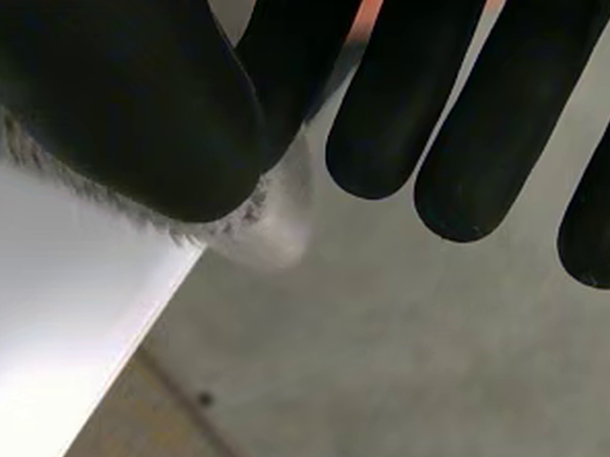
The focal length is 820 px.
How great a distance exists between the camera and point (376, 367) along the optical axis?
103.6 centimetres

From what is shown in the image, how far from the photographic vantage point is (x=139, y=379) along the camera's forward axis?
1089mm

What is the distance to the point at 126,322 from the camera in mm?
239

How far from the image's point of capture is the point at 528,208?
0.814 meters

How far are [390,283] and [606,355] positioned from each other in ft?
0.849

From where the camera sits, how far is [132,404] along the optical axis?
3.533 feet

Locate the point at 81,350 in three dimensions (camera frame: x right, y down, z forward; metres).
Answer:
(-0.060, 0.033, 0.224)

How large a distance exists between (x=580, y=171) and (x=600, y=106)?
0.239ft

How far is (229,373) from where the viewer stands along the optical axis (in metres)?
1.141

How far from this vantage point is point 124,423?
1.065 m

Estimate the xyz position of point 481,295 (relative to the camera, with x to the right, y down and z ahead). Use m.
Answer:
(0.199, 0.076, 0.904)

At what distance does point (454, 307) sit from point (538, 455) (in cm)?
26.7

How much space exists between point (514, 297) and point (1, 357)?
29.66 inches

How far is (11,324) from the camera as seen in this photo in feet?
0.680

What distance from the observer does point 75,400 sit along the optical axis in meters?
0.219

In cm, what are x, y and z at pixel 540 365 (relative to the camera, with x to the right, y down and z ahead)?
(27.8, 16.2, 93.6)
